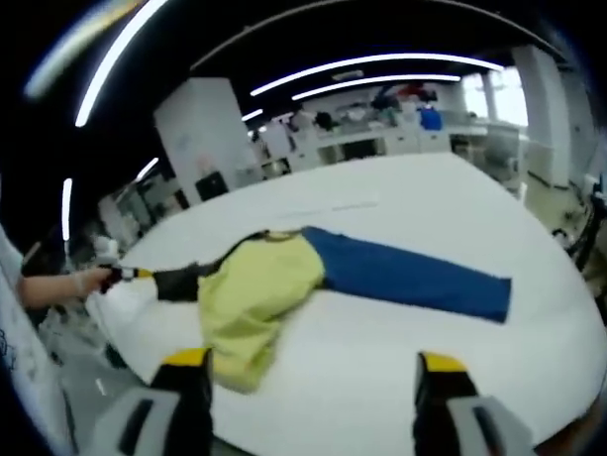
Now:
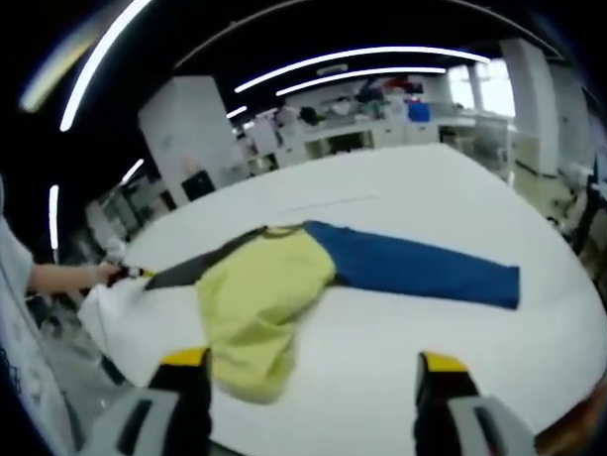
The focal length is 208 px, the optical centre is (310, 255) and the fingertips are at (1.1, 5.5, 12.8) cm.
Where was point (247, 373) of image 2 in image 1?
[231, 363]
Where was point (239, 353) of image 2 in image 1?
[227, 345]
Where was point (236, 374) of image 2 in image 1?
[223, 363]
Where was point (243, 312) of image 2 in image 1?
[233, 309]
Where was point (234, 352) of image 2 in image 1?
[223, 344]
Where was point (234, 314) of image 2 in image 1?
[228, 311]
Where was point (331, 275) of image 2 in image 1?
[319, 278]
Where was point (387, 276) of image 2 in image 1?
[374, 282]
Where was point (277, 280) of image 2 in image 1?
[271, 281]
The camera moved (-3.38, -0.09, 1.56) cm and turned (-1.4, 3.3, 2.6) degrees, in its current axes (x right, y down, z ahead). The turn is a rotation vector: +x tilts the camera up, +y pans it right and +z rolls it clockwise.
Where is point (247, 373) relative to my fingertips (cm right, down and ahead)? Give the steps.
Match in image 1: (231, 363)
Lens distortion: too large to triangulate
Depth by eye ~ 21.2 cm
Right of the camera ~ -7.6 cm
Down from the camera ~ 14.1 cm
Offset = (right, down, depth) - fingertips = (-7.6, 14.1, 21.2) - (1.1, 5.5, 12.8) = (-8.7, 8.6, 8.4) cm
Between the fingers? no
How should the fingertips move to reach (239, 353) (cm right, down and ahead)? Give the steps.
Match in image 1: (227, 345)
Lens distortion: too large to triangulate
Depth by eye ~ 22.7 cm
Right of the camera ~ -8.8 cm
Down from the camera ~ 12.1 cm
Offset = (right, down, depth) - fingertips = (-8.8, 12.1, 22.7) - (1.1, 5.5, 12.8) = (-9.9, 6.6, 9.9) cm
Between the fingers? no
